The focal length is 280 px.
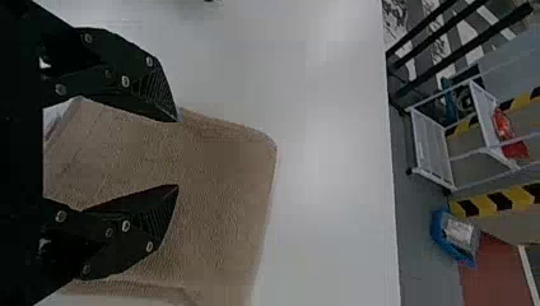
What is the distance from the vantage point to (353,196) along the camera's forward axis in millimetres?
391

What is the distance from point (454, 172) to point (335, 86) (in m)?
1.966

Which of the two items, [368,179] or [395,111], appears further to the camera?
[395,111]

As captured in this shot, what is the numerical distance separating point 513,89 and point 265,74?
2253mm

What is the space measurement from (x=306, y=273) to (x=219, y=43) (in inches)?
12.40

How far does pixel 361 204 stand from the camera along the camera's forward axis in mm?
393

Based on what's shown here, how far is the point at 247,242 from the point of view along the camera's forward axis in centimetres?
27.1

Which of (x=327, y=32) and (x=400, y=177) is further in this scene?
(x=400, y=177)

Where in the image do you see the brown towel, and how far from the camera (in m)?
[223,191], 0.277 m

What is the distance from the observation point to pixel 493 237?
211.3 centimetres

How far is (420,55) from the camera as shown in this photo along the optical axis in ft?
8.889

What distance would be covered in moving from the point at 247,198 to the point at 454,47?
3.881m

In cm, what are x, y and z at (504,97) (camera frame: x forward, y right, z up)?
(192.6, 162.3, 38.2)

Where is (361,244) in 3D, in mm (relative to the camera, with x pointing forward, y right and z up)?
(363, 115, -122)

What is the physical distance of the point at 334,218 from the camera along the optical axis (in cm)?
36.0

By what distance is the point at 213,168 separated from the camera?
28.2cm

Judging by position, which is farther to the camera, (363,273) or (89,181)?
(363,273)

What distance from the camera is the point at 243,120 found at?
35.1cm
